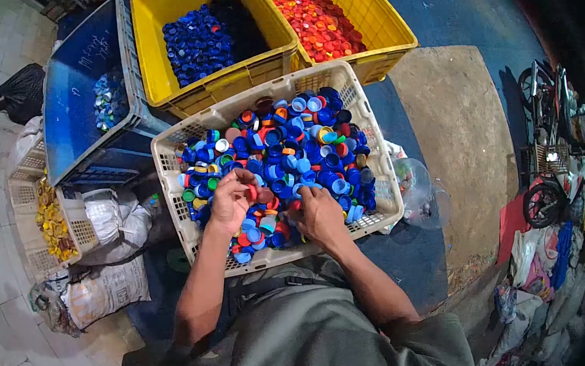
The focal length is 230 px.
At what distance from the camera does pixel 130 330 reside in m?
1.121

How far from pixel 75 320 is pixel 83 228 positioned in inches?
27.43

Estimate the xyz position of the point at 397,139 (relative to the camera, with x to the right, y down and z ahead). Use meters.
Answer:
(0.673, -0.280, 1.344)

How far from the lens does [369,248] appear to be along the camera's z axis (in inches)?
52.82

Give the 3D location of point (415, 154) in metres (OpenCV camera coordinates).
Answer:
(0.817, -0.189, 1.355)

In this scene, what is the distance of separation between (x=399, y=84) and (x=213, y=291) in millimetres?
1631

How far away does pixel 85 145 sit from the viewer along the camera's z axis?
58.9cm

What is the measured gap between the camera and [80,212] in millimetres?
551

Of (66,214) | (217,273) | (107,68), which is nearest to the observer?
(217,273)

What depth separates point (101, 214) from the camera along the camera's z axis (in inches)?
25.49

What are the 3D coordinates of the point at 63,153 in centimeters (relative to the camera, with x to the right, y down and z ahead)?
(-75.3, -11.4, 47.9)

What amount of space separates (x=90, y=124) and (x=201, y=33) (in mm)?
581

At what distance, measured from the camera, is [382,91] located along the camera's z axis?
1343 mm

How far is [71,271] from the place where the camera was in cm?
73.1

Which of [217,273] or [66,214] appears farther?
[66,214]

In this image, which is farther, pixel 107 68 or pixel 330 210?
pixel 107 68

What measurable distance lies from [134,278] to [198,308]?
1172mm

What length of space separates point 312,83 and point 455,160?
4.796 ft

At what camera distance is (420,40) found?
139.3 cm

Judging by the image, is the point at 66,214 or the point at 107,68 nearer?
the point at 66,214

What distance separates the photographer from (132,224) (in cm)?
90.1

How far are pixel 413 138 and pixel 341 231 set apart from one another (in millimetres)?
1275

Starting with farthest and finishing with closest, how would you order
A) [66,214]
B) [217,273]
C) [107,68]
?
[107,68]
[66,214]
[217,273]
